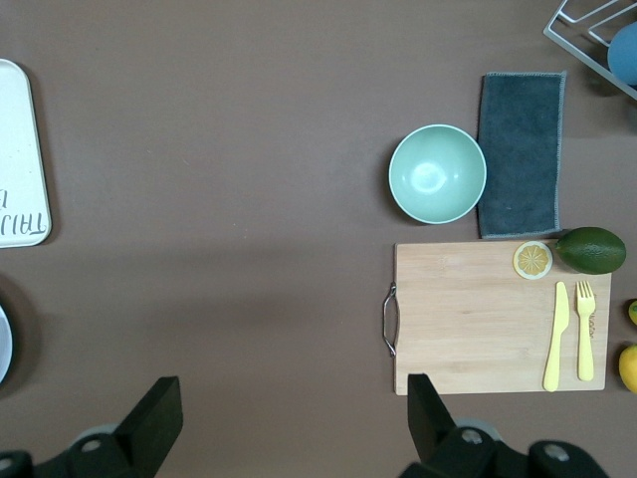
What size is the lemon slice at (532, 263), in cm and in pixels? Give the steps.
Actual span ≈ 5.7 cm
Opposite edges: (532, 241), (532, 279)
Span in the image = 279 - 241 = 38 px
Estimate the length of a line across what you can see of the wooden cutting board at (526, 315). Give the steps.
Actual span ≈ 32.4 cm
Opposite edges: (399, 319), (608, 314)
Span in the image = √((608 - 399)² + (319 - 314)²) = 209 px
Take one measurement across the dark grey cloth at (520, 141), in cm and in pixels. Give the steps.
Actual span ≈ 23.8 cm
Opposite edges: (516, 236), (523, 73)
Span in the image = √((523 - 516)² + (236 - 73)²) = 163 px
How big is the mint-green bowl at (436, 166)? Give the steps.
Actual span ≈ 13.6 cm
Opposite edges: (437, 124), (437, 223)
Span in the image = 223 - 124 = 99 px
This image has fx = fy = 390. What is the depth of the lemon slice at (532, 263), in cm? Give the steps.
Distance = focal length × actual span / span in the image = 390 × 5.7 / 38 = 58.5 cm
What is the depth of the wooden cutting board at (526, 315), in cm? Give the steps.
Distance = focal length × actual span / span in the image = 390 × 32.4 / 209 = 60.5 cm
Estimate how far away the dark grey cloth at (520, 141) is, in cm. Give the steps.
Distance = focal length × actual span / span in the image = 390 × 23.8 / 163 = 56.9 cm
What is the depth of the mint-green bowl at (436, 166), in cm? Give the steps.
Distance = focal length × actual span / span in the image = 390 × 13.6 / 99 = 53.6 cm
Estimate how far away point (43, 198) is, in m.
0.567
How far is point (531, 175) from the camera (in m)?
0.570
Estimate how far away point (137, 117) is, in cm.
55.9
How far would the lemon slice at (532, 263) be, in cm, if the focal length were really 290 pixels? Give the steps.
Distance = focal length × actual span / span in the image = 290 × 5.7 / 38 = 43.5 cm
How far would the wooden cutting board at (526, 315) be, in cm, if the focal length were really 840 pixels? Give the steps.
Distance = focal length × actual span / span in the image = 840 × 32.4 / 209 = 130.2 cm
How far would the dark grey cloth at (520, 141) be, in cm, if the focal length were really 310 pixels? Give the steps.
Distance = focal length × actual span / span in the image = 310 × 23.8 / 163 = 45.3 cm
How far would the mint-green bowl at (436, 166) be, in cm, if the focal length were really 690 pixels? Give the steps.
Distance = focal length × actual span / span in the image = 690 × 13.6 / 99 = 94.8 cm
